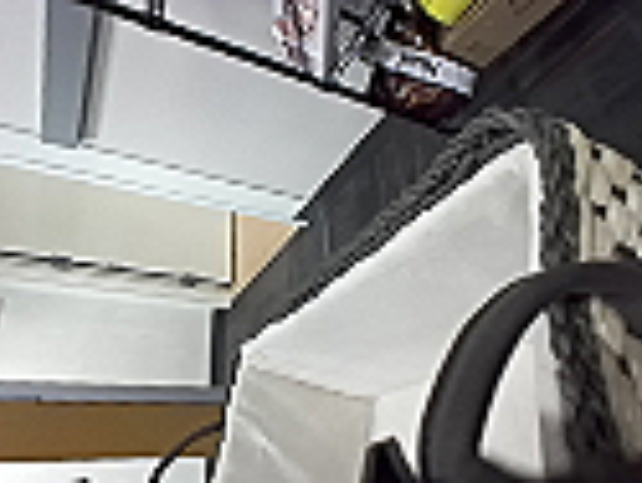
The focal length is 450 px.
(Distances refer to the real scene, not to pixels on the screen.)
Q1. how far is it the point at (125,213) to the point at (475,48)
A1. ~2.42 m

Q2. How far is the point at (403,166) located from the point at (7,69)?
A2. ~1.41 m

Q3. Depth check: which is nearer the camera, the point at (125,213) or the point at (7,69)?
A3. the point at (7,69)

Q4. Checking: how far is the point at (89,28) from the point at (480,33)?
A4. ~1.13 m

